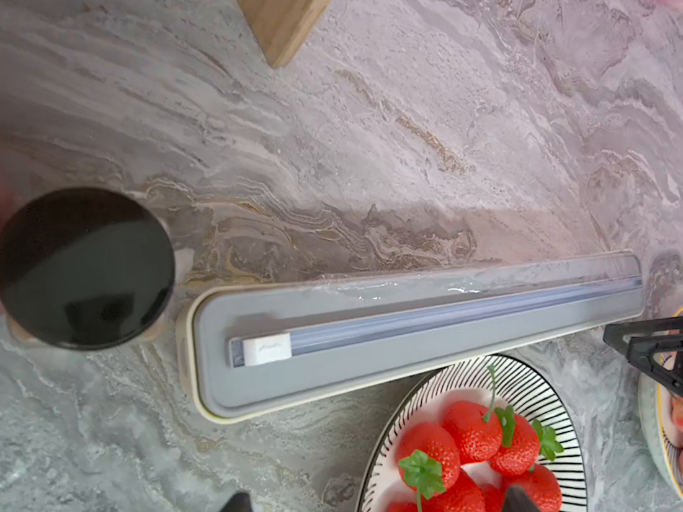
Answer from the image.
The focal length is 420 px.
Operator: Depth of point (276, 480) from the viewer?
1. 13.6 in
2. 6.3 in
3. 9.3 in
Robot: 3
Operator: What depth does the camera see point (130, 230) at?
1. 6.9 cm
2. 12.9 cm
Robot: 2
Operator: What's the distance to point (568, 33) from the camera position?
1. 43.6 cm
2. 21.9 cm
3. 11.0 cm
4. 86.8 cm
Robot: 1
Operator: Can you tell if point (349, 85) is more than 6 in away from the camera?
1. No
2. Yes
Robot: 2
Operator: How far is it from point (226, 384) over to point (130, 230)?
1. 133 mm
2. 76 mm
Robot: 2
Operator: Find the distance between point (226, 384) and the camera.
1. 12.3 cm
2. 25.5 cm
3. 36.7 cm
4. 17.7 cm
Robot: 4
